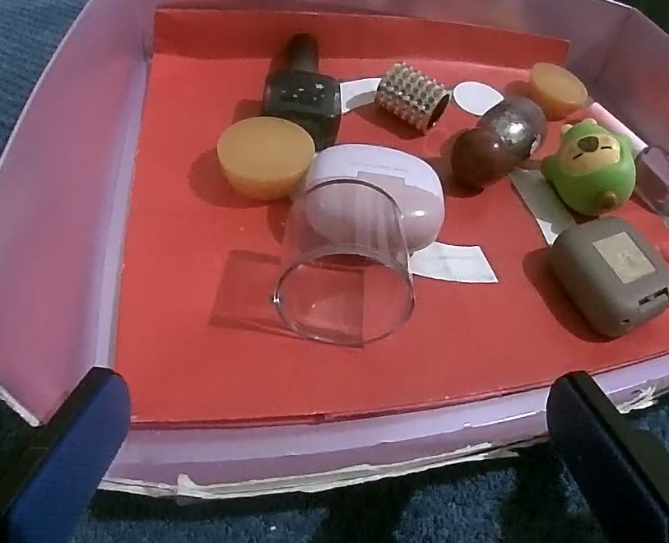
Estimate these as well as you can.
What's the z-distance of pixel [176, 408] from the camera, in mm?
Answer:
136 mm
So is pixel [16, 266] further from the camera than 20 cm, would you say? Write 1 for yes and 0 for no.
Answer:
0
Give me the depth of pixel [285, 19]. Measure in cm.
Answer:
23.9 cm
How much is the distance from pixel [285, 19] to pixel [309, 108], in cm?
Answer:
7.4 cm
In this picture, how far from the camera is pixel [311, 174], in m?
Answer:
0.179 m
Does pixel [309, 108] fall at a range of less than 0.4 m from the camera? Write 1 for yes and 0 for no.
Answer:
1
